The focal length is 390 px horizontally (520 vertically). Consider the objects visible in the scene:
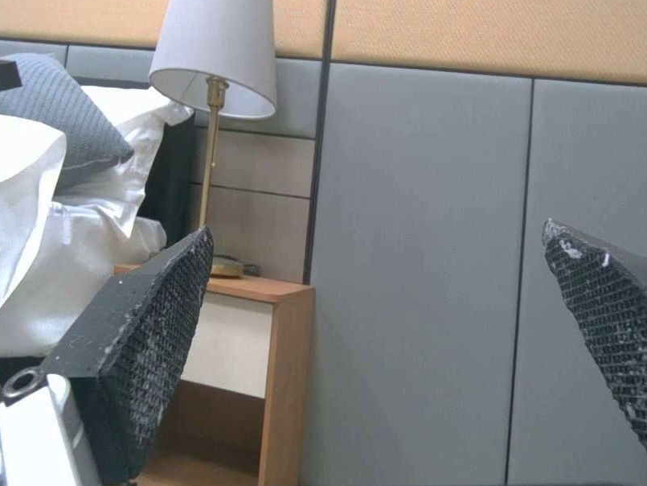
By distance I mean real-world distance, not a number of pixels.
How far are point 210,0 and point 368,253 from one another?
0.59 m

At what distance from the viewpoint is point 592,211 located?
91.1 cm

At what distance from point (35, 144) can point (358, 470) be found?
86.7 centimetres

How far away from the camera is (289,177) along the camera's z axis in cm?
104.3

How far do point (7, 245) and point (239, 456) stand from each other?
0.66 m

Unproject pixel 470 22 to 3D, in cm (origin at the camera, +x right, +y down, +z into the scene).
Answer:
(37.6, -42.2, 96.4)

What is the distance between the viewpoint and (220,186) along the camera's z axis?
1.07m

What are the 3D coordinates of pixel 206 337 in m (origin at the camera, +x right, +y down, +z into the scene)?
(-0.231, 0.140, 0.790)

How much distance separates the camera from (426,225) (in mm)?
983

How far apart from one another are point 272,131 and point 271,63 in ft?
0.46

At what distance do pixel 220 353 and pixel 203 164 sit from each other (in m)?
0.42

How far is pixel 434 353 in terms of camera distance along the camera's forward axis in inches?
38.54

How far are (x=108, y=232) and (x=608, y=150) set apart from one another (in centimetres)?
114.4

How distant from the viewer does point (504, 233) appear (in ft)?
3.12

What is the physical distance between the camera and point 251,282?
3.020ft

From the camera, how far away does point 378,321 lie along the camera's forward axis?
1003 mm

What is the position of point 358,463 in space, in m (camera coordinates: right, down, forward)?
(0.091, 0.424, 1.013)

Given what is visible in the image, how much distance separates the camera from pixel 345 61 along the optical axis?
102.3 cm
